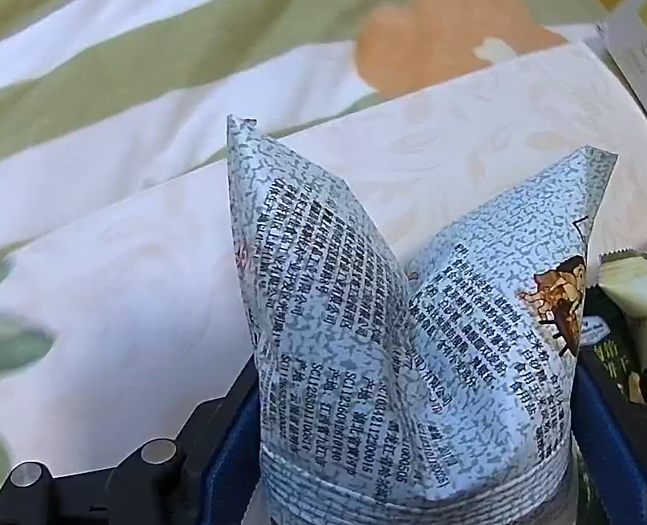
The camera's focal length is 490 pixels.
**Question:** i need the depth for the bedsheet at <124, 301>
Report lengths in m.
**Answer:** approx. 0.15m

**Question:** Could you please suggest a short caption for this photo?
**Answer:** Gripper holding a printed packet

**Question:** Could you tell me how far apart the bedsheet at <124, 301> and the spot at <520, 230> really are, in m?
**Answer:** approx. 0.12m

**Question:** Next, the distance between the spot at <389, 129> and the spot at <146, 332>. Report lengths in m.
**Answer:** approx. 0.12m

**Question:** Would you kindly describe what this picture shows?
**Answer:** A gripper with dark blue inner pads holds a light blue-grey packet covered in printed text above a pale, floral-patterned surface, with green-and-white striped fabric behind it and other packets at the right edge.

